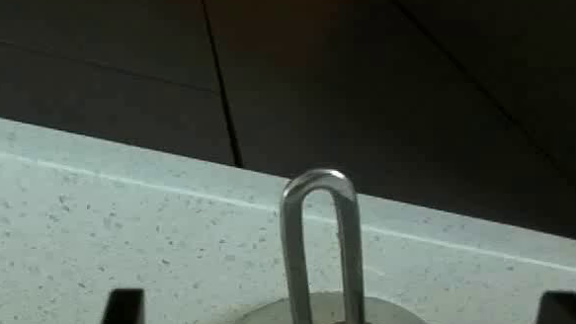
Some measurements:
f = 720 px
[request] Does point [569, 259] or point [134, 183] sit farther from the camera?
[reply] Point [569, 259]
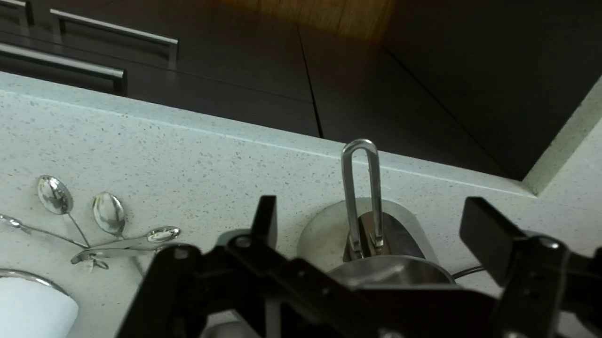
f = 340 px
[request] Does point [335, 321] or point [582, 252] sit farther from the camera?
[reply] Point [582, 252]
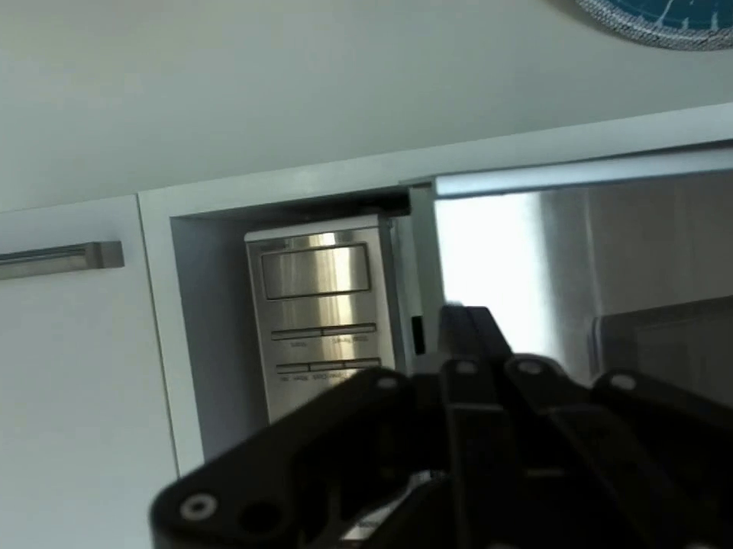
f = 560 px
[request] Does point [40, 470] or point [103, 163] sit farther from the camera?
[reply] Point [103, 163]
